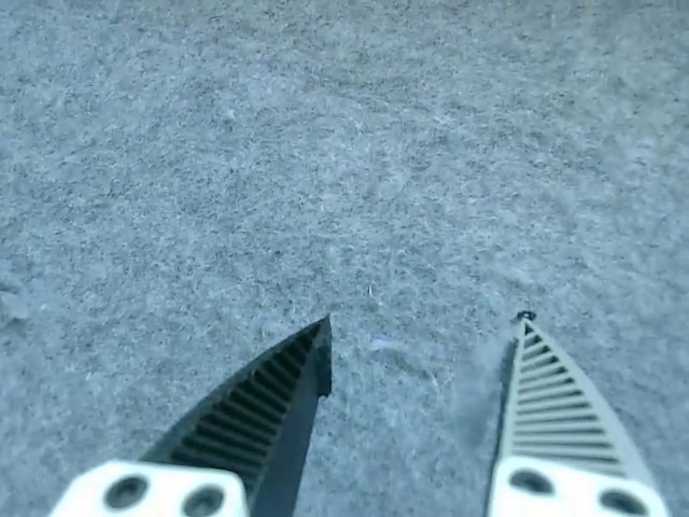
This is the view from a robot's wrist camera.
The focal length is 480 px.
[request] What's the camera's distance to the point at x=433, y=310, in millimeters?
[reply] 167 millimeters
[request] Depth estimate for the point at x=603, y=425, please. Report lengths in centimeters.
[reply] 8.7 centimeters
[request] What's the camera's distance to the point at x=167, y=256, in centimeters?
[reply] 19.1 centimeters
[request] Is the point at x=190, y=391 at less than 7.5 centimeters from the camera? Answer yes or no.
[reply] No
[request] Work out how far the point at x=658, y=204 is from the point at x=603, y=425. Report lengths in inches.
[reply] 4.6 inches
